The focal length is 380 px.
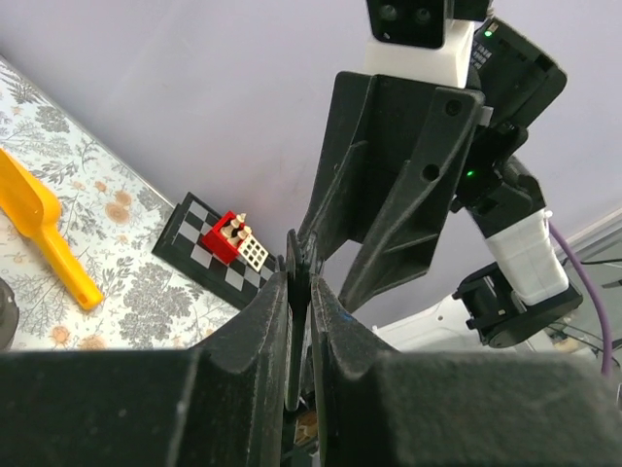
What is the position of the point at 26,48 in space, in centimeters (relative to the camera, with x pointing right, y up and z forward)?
(-48.4, 33.0, 66.0)

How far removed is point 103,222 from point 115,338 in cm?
19.3

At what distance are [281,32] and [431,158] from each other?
1.718 feet

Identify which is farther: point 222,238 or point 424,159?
point 222,238

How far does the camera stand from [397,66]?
0.696 feet

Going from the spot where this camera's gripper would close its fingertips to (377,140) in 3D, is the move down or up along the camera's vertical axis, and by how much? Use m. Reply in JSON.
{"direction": "up", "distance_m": 0.072}

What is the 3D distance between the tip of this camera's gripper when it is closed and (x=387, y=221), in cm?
5.8

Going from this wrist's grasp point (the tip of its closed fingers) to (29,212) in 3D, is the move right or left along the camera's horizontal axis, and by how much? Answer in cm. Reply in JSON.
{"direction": "left", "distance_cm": 33.4}

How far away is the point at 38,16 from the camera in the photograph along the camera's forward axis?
24.93 inches

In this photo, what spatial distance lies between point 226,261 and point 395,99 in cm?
52.5

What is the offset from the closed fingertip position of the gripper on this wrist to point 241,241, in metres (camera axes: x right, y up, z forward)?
(-0.112, 0.009, 0.554)

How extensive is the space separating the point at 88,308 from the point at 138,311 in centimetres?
7.3

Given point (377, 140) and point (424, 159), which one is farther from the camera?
point (377, 140)

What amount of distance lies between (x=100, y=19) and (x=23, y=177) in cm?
33.7

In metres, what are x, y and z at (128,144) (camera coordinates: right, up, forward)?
(-0.334, 0.177, 0.725)

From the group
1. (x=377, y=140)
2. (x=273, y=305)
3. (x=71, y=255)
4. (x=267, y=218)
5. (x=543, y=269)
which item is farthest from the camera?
(x=267, y=218)

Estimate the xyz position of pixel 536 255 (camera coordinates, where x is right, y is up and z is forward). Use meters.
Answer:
(0.246, -0.019, 0.397)

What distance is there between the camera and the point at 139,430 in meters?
0.030

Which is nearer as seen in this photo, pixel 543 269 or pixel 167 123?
pixel 543 269

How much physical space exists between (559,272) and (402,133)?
13.09 inches

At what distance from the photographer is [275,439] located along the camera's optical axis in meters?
0.092

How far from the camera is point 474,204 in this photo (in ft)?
0.988

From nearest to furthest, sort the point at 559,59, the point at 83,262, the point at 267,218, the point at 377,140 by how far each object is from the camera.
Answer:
1. the point at 377,140
2. the point at 83,262
3. the point at 559,59
4. the point at 267,218

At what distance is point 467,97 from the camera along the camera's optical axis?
0.177m

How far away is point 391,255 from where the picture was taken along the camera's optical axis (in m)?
0.204

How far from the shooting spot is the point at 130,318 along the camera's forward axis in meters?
0.518

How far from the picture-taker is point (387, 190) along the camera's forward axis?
0.733 ft
